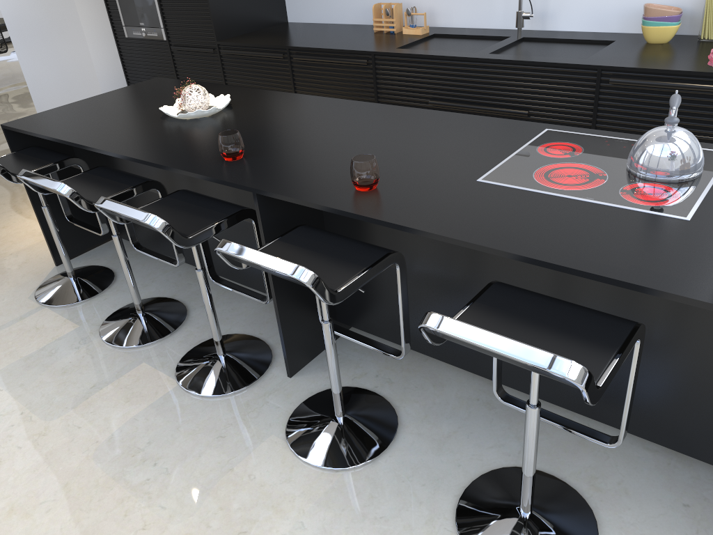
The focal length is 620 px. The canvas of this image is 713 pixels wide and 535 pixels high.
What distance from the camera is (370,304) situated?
255 centimetres

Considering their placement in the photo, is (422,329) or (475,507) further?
(475,507)

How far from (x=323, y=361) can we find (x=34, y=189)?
144cm

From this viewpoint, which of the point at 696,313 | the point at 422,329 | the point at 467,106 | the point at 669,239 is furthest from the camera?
the point at 467,106

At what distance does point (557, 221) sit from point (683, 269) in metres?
0.37

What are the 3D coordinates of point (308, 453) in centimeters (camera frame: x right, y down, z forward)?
(-17, 66, 218)

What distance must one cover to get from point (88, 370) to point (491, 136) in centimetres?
200

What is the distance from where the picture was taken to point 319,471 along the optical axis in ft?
7.00

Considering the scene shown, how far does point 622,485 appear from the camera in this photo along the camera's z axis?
1.97m

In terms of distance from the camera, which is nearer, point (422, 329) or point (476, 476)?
point (422, 329)

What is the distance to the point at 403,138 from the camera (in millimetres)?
2454

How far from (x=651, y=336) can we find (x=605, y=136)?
2.67 ft

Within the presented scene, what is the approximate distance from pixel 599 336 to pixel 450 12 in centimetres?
353

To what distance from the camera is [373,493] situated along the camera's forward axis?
203 centimetres

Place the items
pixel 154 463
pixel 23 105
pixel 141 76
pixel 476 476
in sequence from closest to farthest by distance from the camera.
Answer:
pixel 476 476 → pixel 154 463 → pixel 141 76 → pixel 23 105

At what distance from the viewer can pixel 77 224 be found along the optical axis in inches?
134

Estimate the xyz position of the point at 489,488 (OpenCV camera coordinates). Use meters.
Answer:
(0.42, 0.70, 1.97)

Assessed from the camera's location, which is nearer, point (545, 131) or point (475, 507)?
point (475, 507)

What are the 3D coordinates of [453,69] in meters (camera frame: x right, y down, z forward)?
(0.58, -1.18, 3.67)

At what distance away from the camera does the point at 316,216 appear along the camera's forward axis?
2444mm

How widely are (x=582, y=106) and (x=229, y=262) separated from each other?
2.28 m

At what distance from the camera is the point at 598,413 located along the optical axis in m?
2.08

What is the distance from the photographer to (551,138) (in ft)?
7.51
